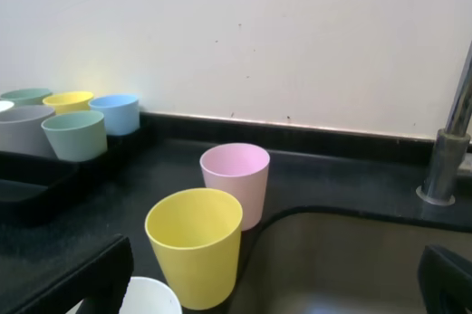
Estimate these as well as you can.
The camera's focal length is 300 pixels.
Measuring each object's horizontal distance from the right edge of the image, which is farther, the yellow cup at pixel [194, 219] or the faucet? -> the yellow cup
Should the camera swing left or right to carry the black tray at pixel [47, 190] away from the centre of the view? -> right
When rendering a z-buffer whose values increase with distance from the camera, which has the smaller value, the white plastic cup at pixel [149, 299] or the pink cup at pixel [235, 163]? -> the white plastic cup
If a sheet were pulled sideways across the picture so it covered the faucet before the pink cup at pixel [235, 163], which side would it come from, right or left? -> right
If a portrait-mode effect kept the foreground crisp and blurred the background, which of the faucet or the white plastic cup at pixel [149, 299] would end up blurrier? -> the faucet
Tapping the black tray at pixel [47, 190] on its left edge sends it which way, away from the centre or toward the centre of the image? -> toward the centre
